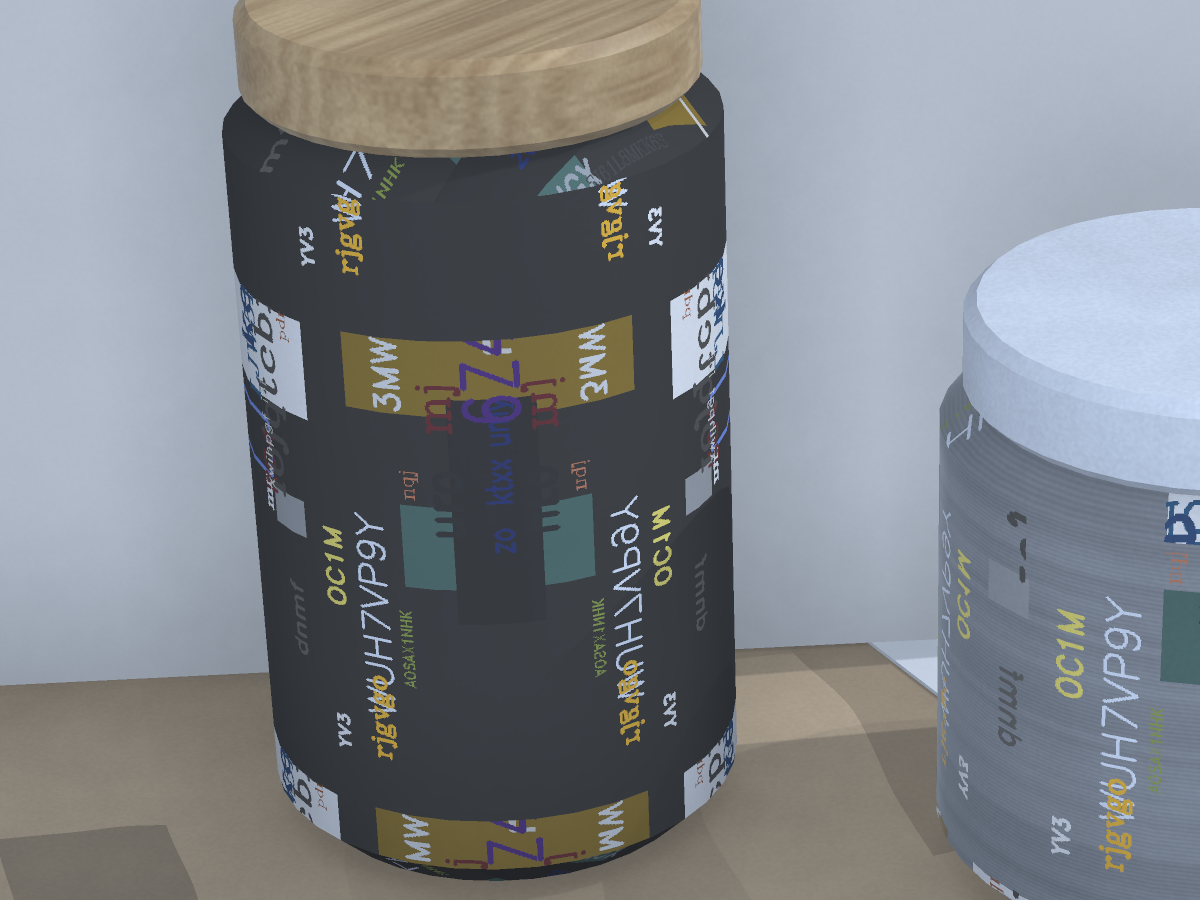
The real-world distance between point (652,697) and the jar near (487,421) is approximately 6 cm.
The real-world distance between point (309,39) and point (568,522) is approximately 8 cm.
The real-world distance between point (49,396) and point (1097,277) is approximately 19 cm.
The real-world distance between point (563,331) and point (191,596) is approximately 13 cm.
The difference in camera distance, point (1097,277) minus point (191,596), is -8 cm.
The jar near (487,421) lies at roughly 50 cm from the camera.
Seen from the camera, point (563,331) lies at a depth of 50 cm.
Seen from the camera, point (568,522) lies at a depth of 51 cm.
